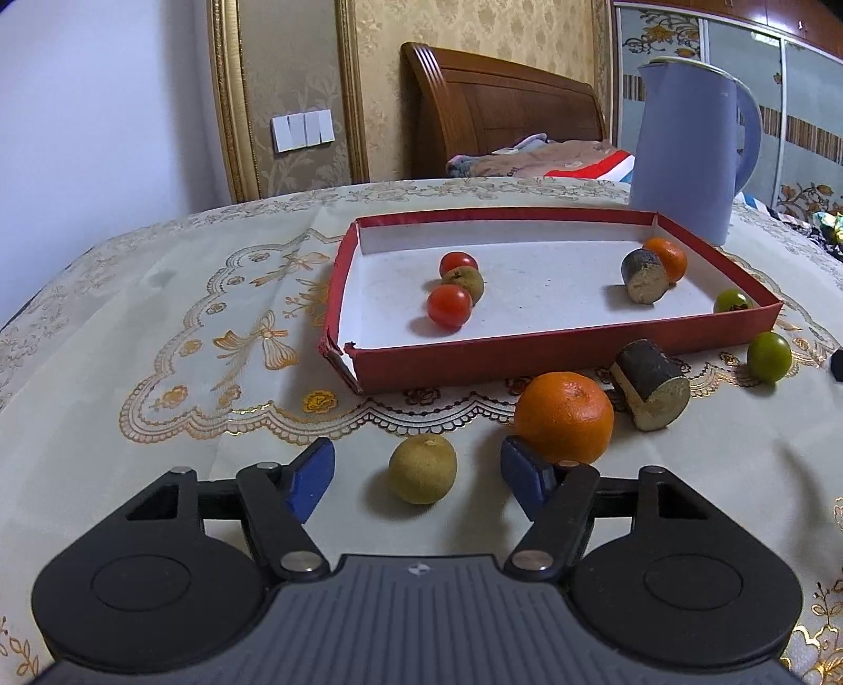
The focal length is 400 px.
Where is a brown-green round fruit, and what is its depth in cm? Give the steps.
Pixel: (467, 276)
Endpoints: (451, 269), (483, 292)
Apparent span = √((483 - 451)² + (292 - 269)²) = 39 px
Real span ≈ 2.6 cm
Depth = focal length × real span / apparent span = 400 × 2.6 / 39 = 26.7 cm
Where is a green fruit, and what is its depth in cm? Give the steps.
Pixel: (422, 465)
Endpoints: (422, 434), (422, 504)
Apparent span = 504 - 434 = 70 px
Real span ≈ 2.7 cm
Depth = focal length × real span / apparent span = 400 × 2.7 / 70 = 15.4 cm
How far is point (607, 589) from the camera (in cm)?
4.9
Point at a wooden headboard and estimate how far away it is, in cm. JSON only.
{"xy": [481, 105], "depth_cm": 122.4}
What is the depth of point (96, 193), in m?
0.588
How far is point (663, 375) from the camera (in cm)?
15.7
